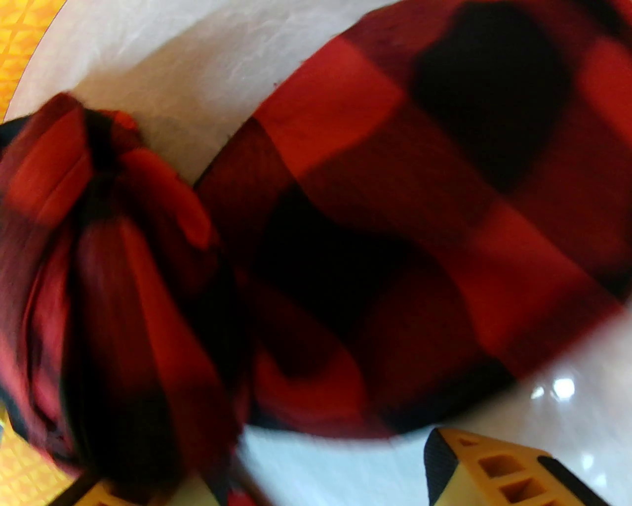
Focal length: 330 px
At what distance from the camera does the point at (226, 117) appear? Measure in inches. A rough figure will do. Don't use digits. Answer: four inches
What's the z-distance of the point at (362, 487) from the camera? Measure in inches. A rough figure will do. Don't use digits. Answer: four inches
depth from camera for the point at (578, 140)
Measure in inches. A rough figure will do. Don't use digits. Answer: two inches
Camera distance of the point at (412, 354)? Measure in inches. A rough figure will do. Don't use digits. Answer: three inches
